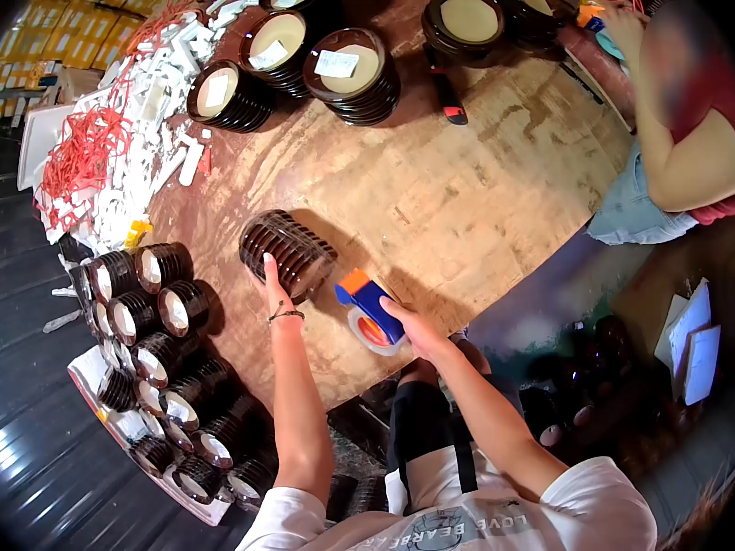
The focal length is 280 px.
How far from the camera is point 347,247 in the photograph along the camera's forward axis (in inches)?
24.48

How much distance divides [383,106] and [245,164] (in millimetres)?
381

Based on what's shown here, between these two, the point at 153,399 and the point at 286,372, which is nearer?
the point at 286,372

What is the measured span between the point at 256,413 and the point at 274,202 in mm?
610

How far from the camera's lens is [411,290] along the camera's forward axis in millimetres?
616

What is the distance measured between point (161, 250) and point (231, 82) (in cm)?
48.5

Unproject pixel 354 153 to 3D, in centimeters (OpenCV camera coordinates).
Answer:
(-2.7, -26.4, 57.3)

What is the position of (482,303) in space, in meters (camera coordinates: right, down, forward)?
(0.256, 0.061, 0.590)

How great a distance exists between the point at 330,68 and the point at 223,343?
31.03 inches

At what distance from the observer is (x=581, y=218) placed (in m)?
0.49

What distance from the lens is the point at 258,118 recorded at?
51.6 centimetres

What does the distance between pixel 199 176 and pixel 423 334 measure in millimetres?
711

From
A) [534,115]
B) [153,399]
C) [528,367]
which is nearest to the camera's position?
[534,115]

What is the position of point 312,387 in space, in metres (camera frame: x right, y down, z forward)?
(-0.091, 0.184, 0.434)

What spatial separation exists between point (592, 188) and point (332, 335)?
0.73m

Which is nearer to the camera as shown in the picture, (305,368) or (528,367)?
(305,368)

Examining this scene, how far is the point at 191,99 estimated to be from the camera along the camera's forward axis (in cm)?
41.9

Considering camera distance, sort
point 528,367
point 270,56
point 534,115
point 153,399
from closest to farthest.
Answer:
point 270,56 → point 534,115 → point 153,399 → point 528,367

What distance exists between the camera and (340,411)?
807mm

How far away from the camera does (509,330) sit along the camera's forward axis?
50.39 inches

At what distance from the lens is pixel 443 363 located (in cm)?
45.3

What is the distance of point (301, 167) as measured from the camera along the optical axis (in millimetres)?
604

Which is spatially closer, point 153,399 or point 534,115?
point 534,115
